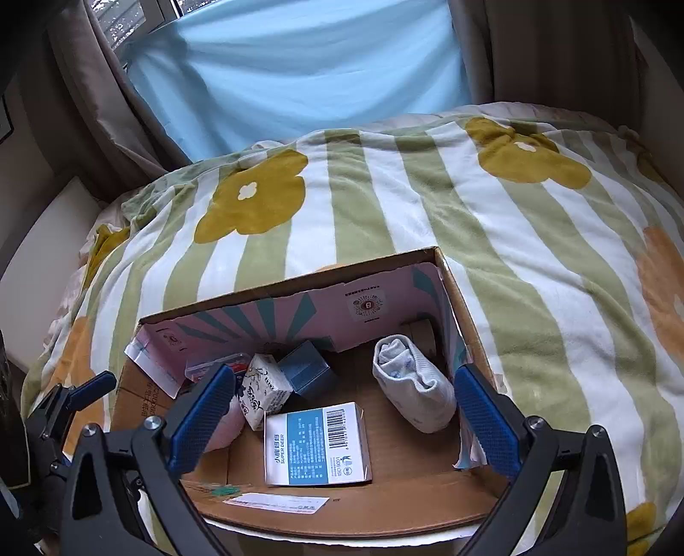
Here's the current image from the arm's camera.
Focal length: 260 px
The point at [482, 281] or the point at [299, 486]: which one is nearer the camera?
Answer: The point at [299, 486].
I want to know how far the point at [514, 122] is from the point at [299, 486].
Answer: 0.742 m.
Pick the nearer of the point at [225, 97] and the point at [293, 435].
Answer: The point at [293, 435].
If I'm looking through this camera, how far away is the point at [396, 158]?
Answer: 0.450 m.
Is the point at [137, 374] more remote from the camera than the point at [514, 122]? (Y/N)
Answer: N.
